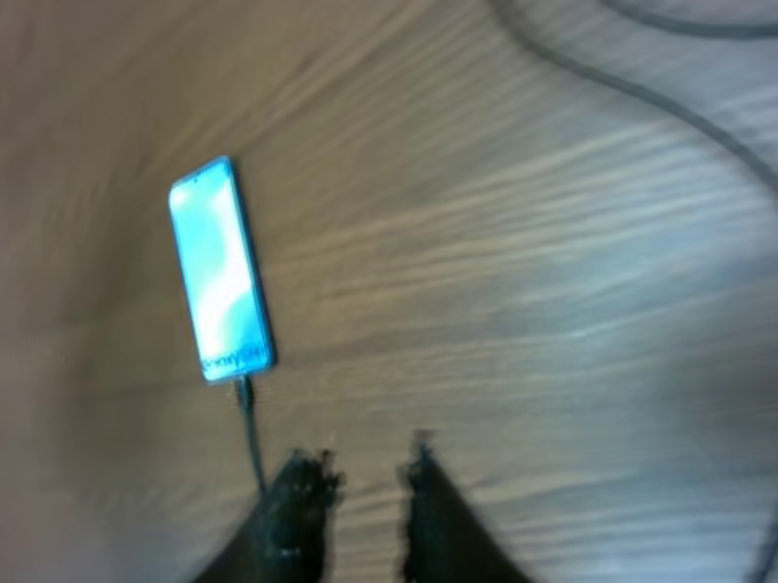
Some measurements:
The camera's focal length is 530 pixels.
Whats the length of the phone
I need it in centimeters. Tell me briefly.
About 16.1 cm.
Depth of the phone from the viewer? I need it in centimeters. Tell me briefly.
Estimated at 40.2 cm.
